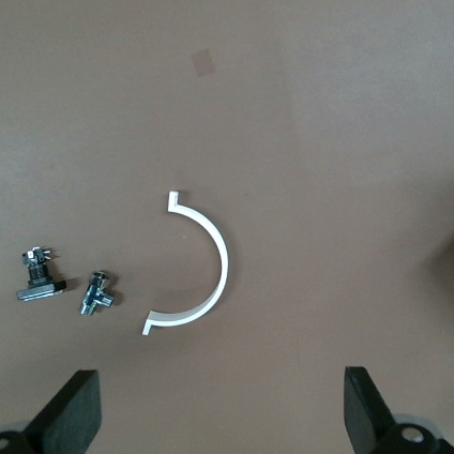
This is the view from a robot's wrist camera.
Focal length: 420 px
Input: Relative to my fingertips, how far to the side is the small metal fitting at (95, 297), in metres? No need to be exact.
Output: Left: 0.20 metres.
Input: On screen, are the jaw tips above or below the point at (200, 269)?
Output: Below.
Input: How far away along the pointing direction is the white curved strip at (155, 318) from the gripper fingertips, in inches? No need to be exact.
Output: About 15 inches.
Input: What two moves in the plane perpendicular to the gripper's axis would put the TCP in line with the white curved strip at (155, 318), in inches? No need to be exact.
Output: Left: 5 inches, down: 4 inches.
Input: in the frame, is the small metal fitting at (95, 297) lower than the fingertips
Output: No.
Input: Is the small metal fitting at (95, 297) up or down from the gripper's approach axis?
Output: Down.
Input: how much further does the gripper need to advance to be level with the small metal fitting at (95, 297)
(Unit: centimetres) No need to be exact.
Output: About 38 centimetres.
